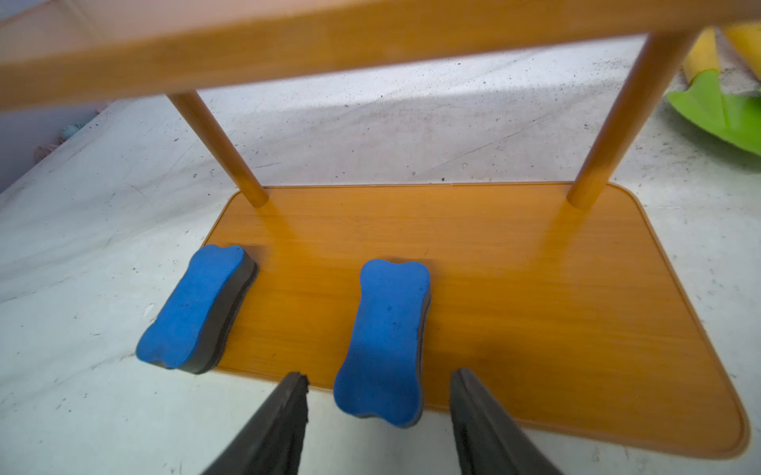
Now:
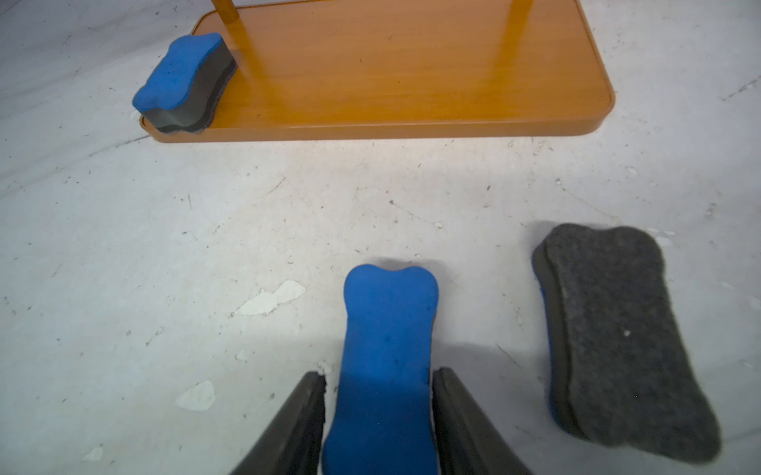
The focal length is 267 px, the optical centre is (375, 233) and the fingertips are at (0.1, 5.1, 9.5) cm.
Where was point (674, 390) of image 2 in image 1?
out of view
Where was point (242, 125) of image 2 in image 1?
[253, 368]
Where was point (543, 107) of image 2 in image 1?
[639, 412]
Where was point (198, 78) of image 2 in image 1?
[212, 315]
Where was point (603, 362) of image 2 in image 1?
out of view
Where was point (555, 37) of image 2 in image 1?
[633, 282]
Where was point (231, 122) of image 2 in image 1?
[241, 361]
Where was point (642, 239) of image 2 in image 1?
out of view
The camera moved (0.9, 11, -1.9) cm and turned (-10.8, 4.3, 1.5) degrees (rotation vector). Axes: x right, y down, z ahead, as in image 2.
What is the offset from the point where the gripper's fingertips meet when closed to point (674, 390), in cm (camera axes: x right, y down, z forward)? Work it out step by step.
In image 1: out of view, so can't triangulate
Depth: about 8.4 cm
Right of the camera: about 9.4 cm
Down from the camera: about 4.6 cm
Offset = (right, down, depth) - fingertips = (9.4, 4.6, 8.4) - (0.1, 5.1, 9.5) = (9.3, -0.5, -1.1) cm
If I closed now, would that point be between the fingertips? no
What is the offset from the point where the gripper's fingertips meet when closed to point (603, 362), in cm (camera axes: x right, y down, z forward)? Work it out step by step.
In image 1: out of view, so can't triangulate
Depth: about 9.0 cm
Right of the camera: about 7.7 cm
Down from the camera: about 4.1 cm
Offset = (right, down, depth) - fingertips = (7.7, 4.1, 9.0) - (0.1, 5.1, 9.5) = (7.6, -1.0, -0.5) cm
If I closed now, would that point be between the fingertips? no
